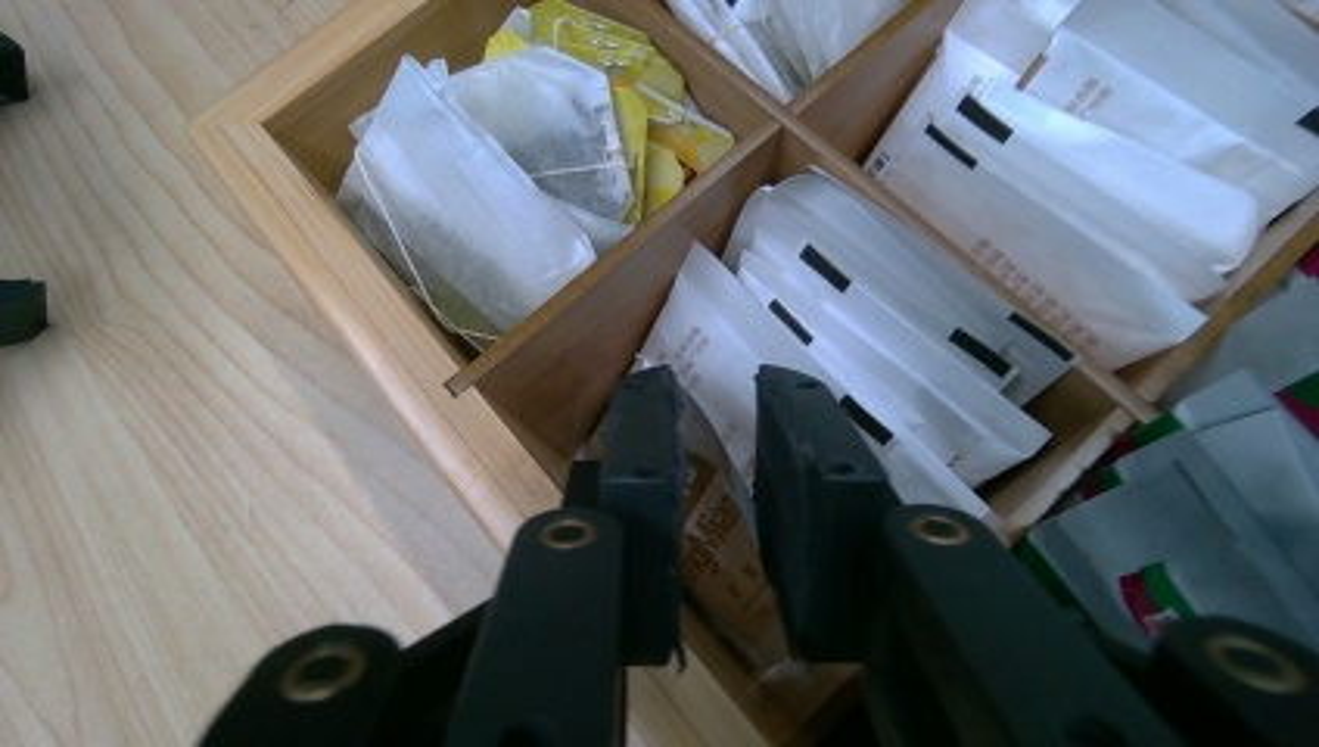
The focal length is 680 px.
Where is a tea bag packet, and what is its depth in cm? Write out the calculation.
Location: (564, 147)
Edge pixels: (495, 60), (629, 185)
Apparent span = √((629 − 495)² + (185 − 60)²) = 183 px
Physical span ≈ 3.5 cm
Distance = focal length × physical span ÷ apparent span = 680 × 3.5 ÷ 183 = 13.0 cm
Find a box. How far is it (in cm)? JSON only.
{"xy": [502, 412], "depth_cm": 10.6}
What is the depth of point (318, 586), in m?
0.172
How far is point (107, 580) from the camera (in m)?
0.179
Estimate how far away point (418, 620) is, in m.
0.167
